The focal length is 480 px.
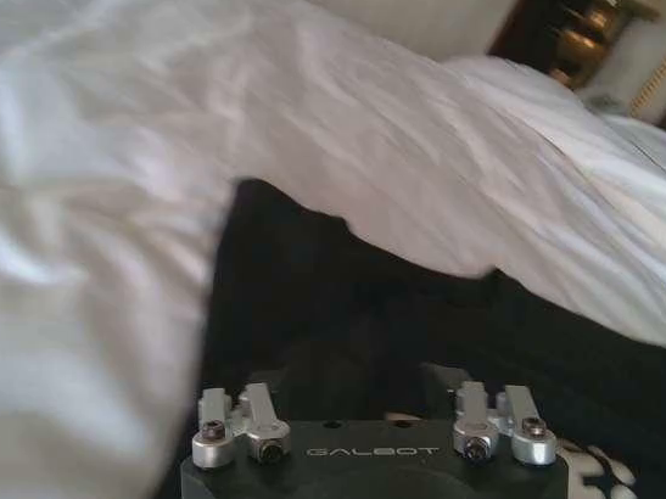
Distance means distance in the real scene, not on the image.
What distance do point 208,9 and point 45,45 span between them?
40.4 centimetres

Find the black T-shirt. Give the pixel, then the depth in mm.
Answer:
(427, 324), 364 mm

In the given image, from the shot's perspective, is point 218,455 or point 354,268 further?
point 354,268

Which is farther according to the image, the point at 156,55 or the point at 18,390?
the point at 156,55

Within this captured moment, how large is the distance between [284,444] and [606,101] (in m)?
2.336

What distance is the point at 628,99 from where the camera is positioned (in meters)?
2.197

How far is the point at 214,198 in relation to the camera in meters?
0.381

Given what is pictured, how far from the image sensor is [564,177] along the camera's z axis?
839 mm

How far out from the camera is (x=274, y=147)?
48.6cm

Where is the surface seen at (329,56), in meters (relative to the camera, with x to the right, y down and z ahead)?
(-0.007, -0.355, 0.899)

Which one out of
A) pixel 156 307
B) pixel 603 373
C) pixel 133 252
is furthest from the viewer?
pixel 603 373

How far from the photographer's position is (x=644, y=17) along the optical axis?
7.188 feet

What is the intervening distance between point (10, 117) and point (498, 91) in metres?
1.238

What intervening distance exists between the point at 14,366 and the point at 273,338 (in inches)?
5.14

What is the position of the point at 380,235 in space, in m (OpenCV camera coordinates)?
(0.045, -0.013, 0.459)

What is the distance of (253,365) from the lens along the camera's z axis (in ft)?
0.867

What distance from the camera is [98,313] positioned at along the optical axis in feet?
0.816

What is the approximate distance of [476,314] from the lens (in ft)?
1.343
